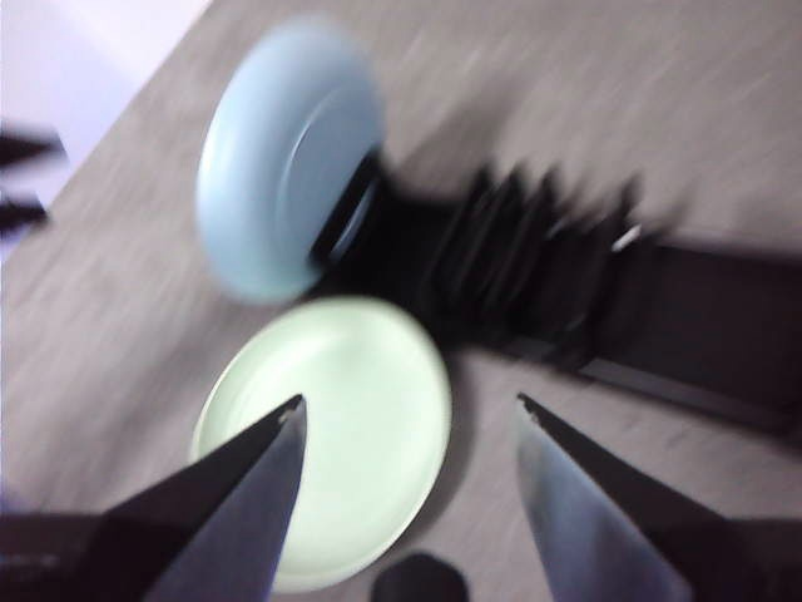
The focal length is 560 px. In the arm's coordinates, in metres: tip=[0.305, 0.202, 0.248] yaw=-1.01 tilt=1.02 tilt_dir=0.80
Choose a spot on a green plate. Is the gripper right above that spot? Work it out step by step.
Green plate: at (364, 363)
Spot straight below the gripper: (567, 590)
Error right in the picture ≈ -0.127 m
Error up in the picture ≈ 0.159 m
Picture right, in the arm's axes = (cos(yaw), sin(yaw)) = (cos(-1.01), sin(-1.01)) = (0.532, -0.847)
Picture up, in the arm's axes = (-sin(yaw), cos(yaw)) = (0.847, 0.532)
Move = error right × picture right + error up × picture up = -0.127 × (0.532, -0.847) + 0.159 × (0.847, 0.532) = (0.067, 0.192) m
Target = tip + move = (0.305, 0.202) + (0.067, 0.192) = (0.372, 0.394) m
Distance to move = √(0.067² + 0.192²) = 0.203 m
Lined up (within 0.02 m)? 0.203 ≥ 0.02, so no
